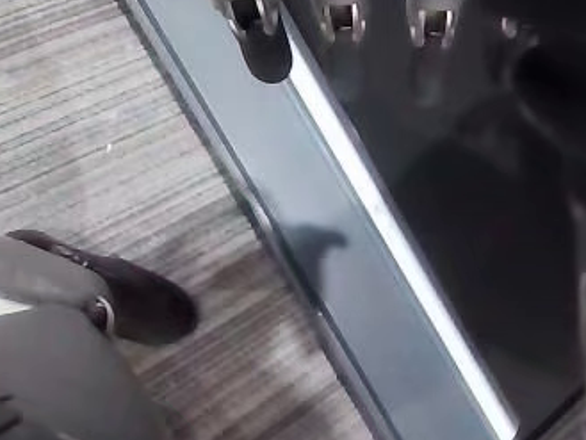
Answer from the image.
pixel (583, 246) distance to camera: 7.7 centimeters
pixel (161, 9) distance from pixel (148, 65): 14.4 centimeters
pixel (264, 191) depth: 48.2 centimeters
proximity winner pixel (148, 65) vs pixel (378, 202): pixel (378, 202)
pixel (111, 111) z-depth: 62.0 centimeters
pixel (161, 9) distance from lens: 49.3 centimeters
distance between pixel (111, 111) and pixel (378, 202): 30.8 centimeters
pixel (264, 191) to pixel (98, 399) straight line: 26.4 centimeters
